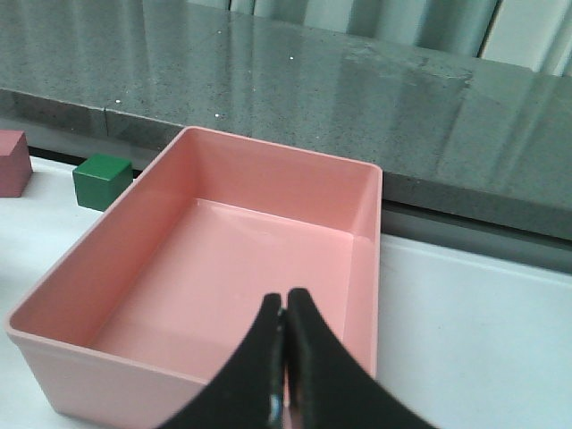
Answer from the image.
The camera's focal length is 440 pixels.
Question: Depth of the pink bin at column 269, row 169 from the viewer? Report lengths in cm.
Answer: 53.6 cm or so.

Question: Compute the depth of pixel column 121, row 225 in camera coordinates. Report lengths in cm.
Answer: 40.3 cm, roughly.

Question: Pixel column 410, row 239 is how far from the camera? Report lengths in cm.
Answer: Close to 58.5 cm.

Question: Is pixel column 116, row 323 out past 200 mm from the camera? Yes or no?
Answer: yes

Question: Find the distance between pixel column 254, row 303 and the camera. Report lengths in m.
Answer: Pixel column 254, row 303 sits about 0.447 m away.

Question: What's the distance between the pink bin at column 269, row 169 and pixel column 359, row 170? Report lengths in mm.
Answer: It's about 108 mm.

